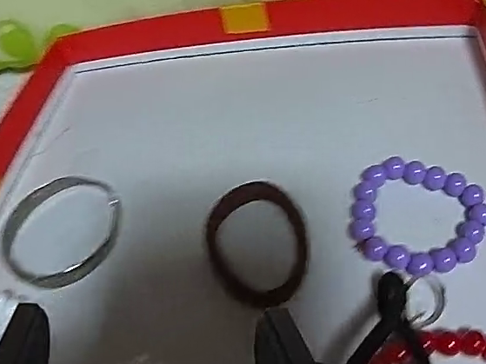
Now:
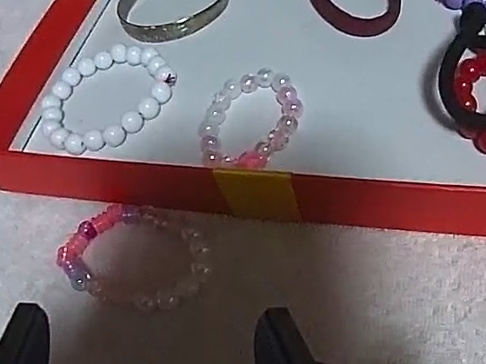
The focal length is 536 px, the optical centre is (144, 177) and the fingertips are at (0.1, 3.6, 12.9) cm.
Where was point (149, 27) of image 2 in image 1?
[31, 275]
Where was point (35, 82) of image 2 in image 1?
out of view
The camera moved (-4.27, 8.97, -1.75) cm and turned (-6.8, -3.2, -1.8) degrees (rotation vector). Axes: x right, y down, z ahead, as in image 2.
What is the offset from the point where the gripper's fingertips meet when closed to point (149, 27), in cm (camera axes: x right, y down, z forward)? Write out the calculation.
In image 1: (31, 275)
Lens distortion: small
With the camera's turn undone = (31, 275) rotated by (6.8, 3.2, 1.8) degrees = (61, 207)
Disparity in y = 207 - 27 = 180 px
Pixels from centre = 207 - 177 = 30 px
Depth = (focal length × move down - pixels from centre × move ahead) / disparity = (536 × 8.97 - 30 × (-1.75)) / 180 = (4807.92 - (-52.5)) / 180 = 4860.42 / 180 = 27.0 cm
Right of the camera ≈ 0.3 cm
Down from the camera ≈ -7.8 cm
From the fingertips = (right, down, depth) - fingertips = (0.3, -7.8, 27.0) - (0.1, 3.6, 12.9) = (0.2, -11.4, 14.1) cm
Between the fingers? no
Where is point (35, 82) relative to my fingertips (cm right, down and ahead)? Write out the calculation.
In image 1: out of view, so can't triangulate
Depth by eye ≈ 26.2 cm
Right of the camera ≈ -5.5 cm
Down from the camera ≈ -4.8 cm
From the fingertips = (right, down, depth) - fingertips = (-5.5, -4.8, 26.2) - (0.1, 3.6, 12.9) = (-5.6, -8.4, 13.3) cm
Between the fingers? no
